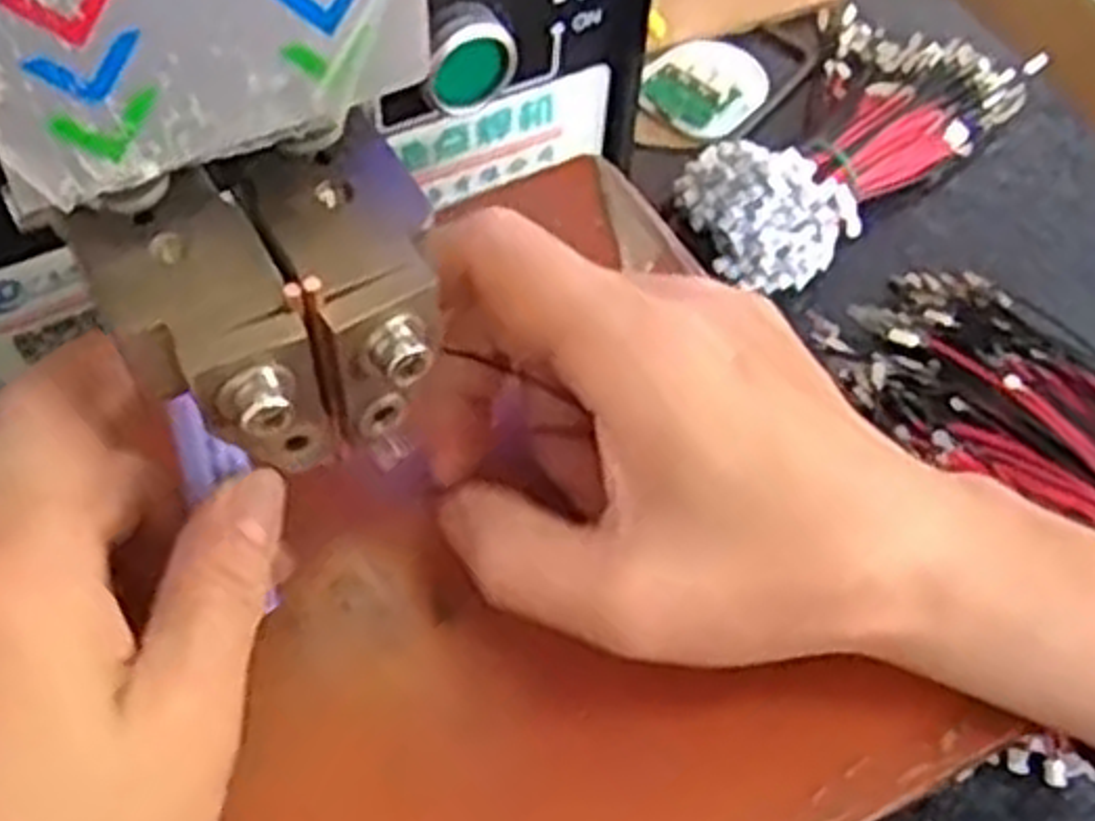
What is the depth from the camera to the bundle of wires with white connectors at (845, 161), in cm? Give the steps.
Edges: (712, 276), (967, 40)
Actual size across the line of sight ~ 14.1 cm
Apparent size = sqrt((967 - 712)**2 + (276 - 40)**2) = 347 px
Focal length ~ 1290 px
Depth = focal length * actual size / apparent size = 1290 * 14.1 / 347 = 52.4 cm
